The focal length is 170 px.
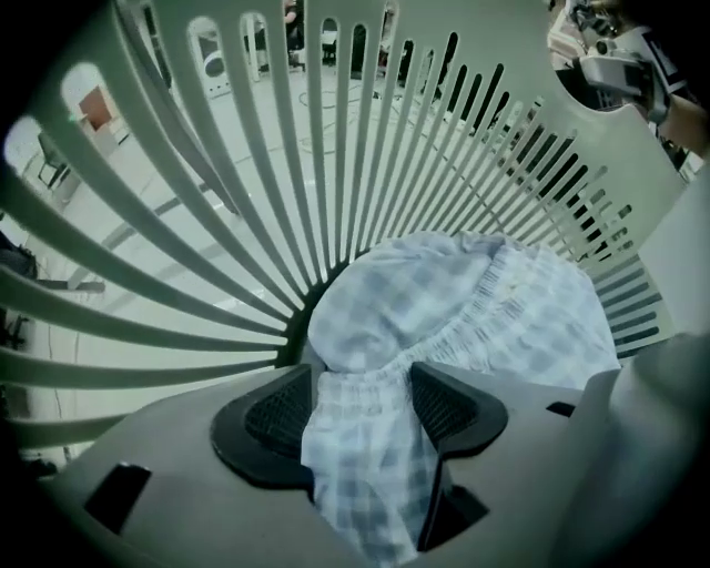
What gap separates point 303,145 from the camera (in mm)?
345
